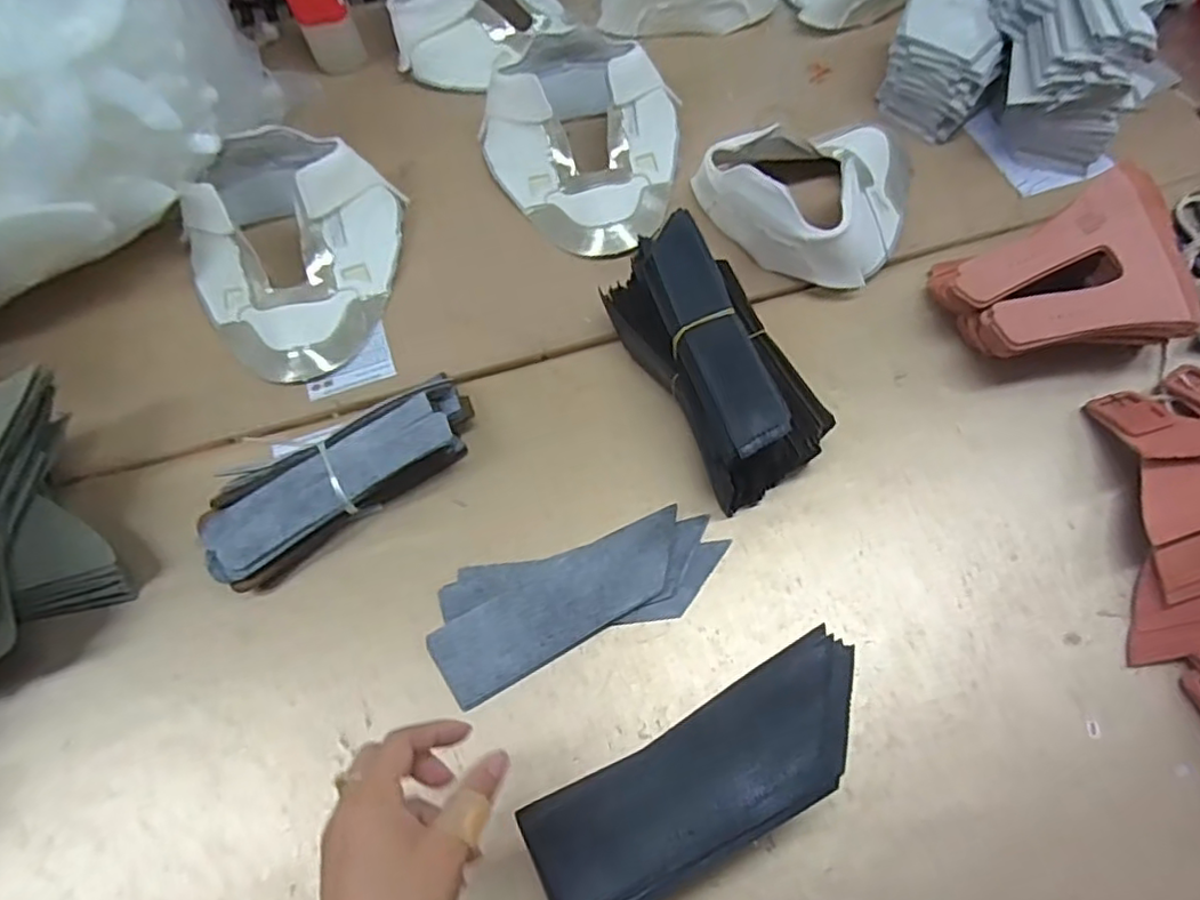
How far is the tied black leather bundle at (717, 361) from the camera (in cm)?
52.9
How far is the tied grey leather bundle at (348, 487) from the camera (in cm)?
51.3
